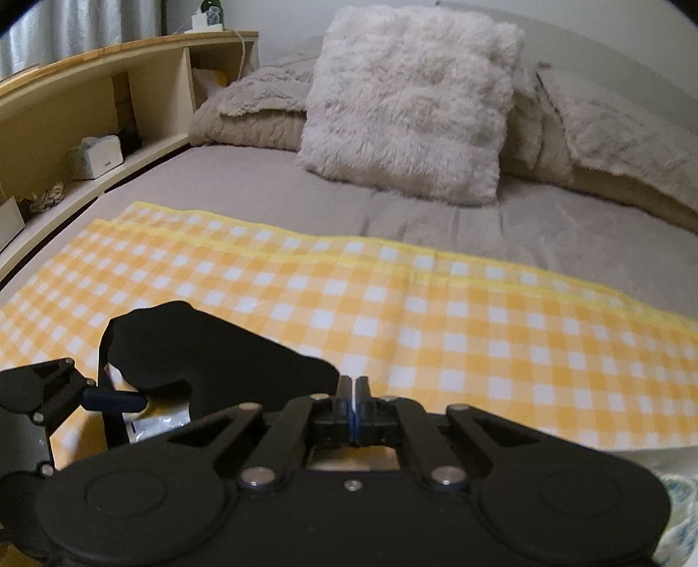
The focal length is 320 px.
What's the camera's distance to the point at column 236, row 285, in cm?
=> 32 cm
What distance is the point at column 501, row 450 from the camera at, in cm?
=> 6 cm
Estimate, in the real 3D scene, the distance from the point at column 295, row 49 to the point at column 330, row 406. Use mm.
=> 843 mm
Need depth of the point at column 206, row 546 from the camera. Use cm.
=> 3 cm
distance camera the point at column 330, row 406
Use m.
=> 0.11 m
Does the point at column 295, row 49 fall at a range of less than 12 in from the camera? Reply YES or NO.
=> NO
